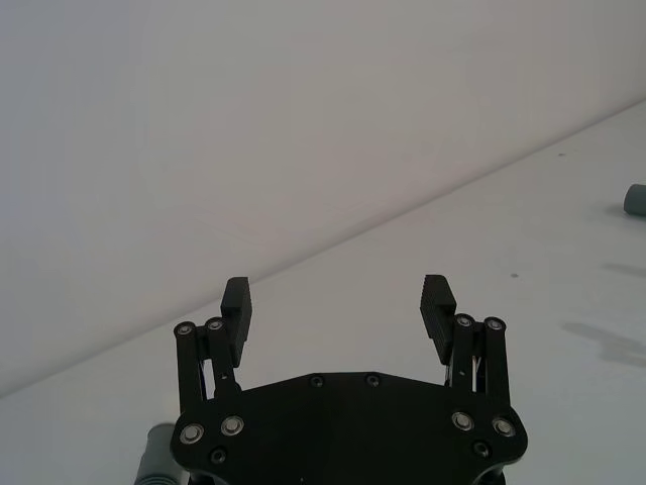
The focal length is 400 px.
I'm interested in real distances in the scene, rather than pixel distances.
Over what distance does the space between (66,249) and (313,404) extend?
315 millimetres

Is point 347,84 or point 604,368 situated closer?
point 604,368

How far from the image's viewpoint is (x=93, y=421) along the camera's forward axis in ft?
1.027

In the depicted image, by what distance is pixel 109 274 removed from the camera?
358mm

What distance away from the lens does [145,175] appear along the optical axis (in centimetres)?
33.9

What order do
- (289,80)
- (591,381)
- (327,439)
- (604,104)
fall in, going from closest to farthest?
(327,439) → (591,381) → (289,80) → (604,104)

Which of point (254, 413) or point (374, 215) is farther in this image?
point (374, 215)

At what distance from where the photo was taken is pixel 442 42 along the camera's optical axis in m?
0.416

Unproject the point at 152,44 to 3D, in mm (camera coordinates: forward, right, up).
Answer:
(298, -128, 151)

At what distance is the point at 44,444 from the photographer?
0.998 ft

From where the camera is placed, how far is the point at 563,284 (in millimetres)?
314

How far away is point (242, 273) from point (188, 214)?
8.6cm

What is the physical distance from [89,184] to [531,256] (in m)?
0.381

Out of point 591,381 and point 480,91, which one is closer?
point 591,381

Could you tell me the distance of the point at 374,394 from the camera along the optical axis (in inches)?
4.17

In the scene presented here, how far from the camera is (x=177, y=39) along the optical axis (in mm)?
304

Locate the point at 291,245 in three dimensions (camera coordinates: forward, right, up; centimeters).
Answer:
(43.1, -3.3, -0.1)

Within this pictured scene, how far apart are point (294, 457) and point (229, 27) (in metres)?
0.324

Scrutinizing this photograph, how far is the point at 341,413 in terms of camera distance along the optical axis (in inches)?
3.99

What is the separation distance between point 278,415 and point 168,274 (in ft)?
1.035

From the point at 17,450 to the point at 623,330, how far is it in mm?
455

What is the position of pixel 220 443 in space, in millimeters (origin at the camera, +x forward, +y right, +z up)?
(95, -24, -48)

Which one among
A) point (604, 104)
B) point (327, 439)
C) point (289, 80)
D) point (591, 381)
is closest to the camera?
point (327, 439)
